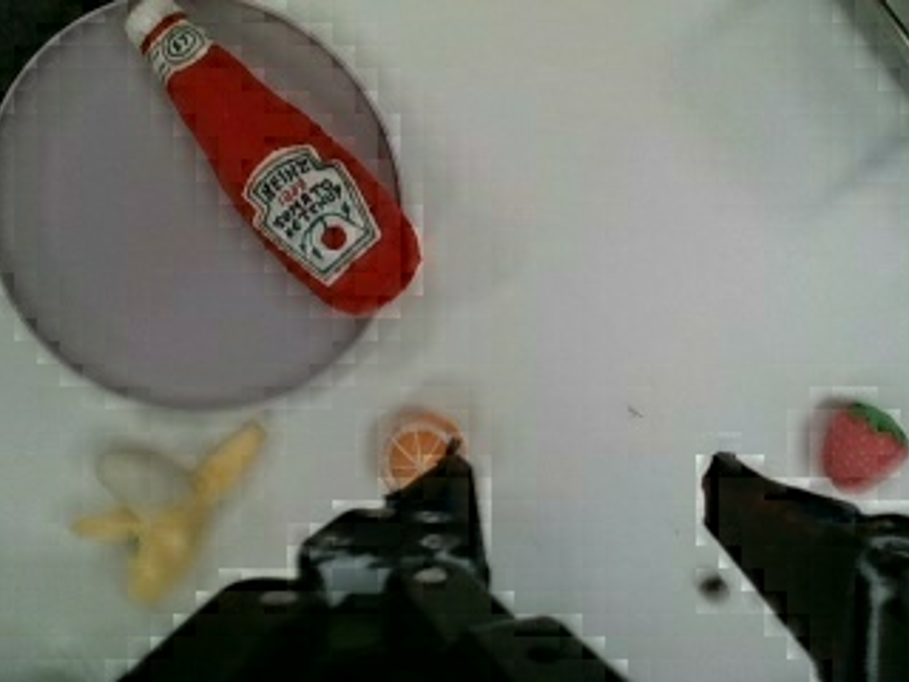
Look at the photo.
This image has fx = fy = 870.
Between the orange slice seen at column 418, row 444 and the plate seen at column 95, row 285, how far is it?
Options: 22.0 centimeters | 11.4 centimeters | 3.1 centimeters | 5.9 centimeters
22.0 centimeters
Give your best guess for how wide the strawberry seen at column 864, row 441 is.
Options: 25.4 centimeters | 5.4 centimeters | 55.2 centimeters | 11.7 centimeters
5.4 centimeters
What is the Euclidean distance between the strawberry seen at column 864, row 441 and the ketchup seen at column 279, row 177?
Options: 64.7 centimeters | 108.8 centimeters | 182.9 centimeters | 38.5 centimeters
38.5 centimeters
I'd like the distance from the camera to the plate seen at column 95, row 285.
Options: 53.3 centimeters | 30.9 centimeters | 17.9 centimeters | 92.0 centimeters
53.3 centimeters
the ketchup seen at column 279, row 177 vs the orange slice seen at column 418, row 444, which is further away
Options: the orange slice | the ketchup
the orange slice
